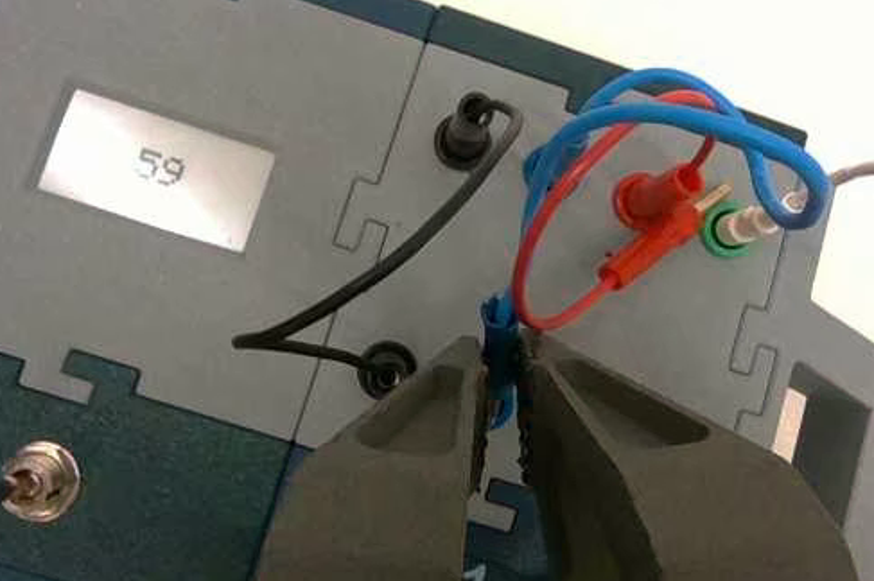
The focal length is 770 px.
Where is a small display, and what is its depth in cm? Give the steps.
Pixel: (135, 164)
Endpoints: (55, 138), (258, 204)
Span in the image = sqrt((258 - 55)^2 + (204 - 138)^2) = 213 px
Physical span: about 4.9 cm
Depth = focal length * physical span / span in the image = 770 * 4.9 / 213 = 17.7 cm
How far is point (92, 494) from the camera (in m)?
0.169
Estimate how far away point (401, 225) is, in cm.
18.3
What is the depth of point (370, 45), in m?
0.187
